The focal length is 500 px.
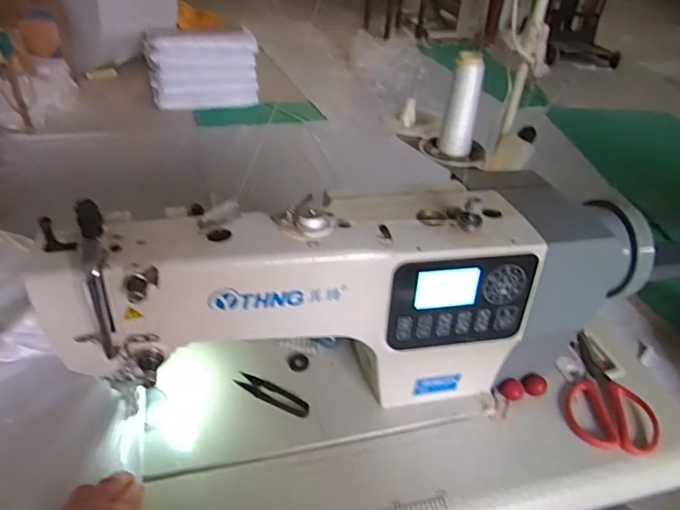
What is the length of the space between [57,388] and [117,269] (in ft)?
0.694

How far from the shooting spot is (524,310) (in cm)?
51.9

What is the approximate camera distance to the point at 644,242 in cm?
55.2

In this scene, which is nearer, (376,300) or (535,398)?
(376,300)

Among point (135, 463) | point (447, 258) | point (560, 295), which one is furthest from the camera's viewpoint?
point (560, 295)

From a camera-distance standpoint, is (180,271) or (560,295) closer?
(180,271)

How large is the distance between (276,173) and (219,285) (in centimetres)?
214.4

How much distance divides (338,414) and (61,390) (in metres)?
0.294

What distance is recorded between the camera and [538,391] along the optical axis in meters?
0.604

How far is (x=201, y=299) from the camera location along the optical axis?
433 millimetres

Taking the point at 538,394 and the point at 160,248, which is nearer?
the point at 160,248

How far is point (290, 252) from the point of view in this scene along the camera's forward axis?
0.438 m

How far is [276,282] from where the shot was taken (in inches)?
17.25

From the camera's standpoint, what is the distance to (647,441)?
1.860 feet

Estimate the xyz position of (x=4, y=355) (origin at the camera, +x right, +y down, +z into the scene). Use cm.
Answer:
(-35.3, 10.6, 52.9)

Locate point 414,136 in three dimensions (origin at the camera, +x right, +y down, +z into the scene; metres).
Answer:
(0.142, -0.228, 0.967)

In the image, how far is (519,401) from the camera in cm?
60.1

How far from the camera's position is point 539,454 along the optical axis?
54.5 cm

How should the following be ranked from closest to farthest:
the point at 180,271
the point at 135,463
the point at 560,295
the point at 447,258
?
the point at 180,271 < the point at 447,258 < the point at 135,463 < the point at 560,295

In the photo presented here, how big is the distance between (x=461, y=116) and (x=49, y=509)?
771 mm

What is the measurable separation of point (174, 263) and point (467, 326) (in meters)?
0.290

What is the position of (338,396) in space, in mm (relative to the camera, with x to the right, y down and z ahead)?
(-2, 167, 592)

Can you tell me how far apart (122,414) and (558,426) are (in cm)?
48.3
